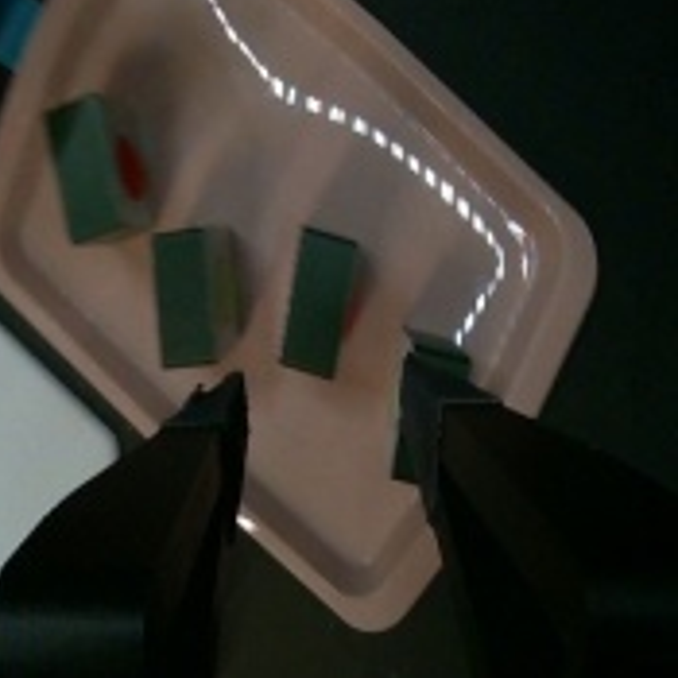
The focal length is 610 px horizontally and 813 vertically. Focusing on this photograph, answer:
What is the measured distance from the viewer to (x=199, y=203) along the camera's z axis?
237 millimetres

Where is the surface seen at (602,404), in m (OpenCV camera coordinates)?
(0.100, 0.019, 0.239)

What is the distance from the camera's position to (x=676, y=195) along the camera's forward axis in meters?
0.23

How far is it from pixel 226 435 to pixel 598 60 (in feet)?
0.61

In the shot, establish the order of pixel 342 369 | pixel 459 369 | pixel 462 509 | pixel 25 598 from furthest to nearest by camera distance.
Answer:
1. pixel 342 369
2. pixel 459 369
3. pixel 462 509
4. pixel 25 598

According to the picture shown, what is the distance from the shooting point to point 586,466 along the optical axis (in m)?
0.09

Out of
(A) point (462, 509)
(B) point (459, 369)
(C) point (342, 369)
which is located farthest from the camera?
(C) point (342, 369)

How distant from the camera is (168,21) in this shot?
231 millimetres

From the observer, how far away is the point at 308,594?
24.9 centimetres

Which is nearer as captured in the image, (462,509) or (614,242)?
(462,509)

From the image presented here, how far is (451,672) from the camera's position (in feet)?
0.82

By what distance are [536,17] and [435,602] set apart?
0.17m

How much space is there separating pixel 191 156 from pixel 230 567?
126mm

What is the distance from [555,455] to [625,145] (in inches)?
6.56

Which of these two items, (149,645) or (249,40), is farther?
(249,40)

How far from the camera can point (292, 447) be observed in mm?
244

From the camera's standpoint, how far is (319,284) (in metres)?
0.20

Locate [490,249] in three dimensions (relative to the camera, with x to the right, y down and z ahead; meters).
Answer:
(0.057, -0.026, 0.235)

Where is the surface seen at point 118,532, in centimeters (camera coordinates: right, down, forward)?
(-3.0, 2.0, 8.0)

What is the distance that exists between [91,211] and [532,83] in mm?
164

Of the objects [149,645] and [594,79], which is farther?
[594,79]

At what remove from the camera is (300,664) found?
9.91 inches

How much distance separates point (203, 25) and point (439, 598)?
0.638ft
